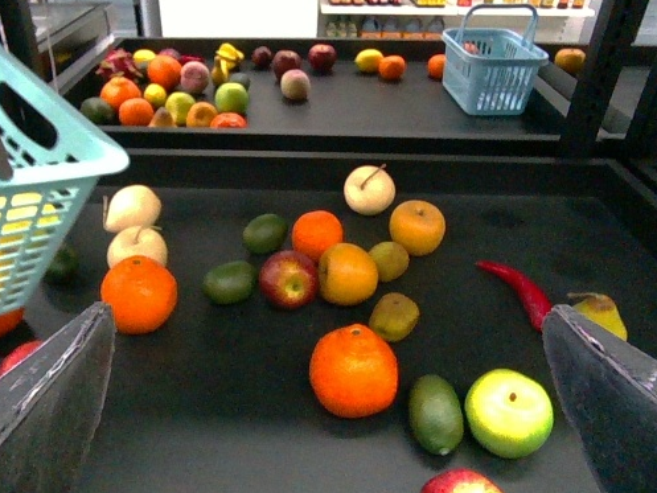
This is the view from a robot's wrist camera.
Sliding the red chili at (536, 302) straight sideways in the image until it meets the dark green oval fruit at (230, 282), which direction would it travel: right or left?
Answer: left
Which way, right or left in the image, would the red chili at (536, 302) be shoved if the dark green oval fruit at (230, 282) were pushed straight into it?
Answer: right
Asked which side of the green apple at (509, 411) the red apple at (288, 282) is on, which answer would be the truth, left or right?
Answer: left
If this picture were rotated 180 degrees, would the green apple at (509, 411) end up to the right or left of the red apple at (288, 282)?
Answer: left
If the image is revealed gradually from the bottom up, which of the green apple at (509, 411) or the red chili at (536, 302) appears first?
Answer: the green apple
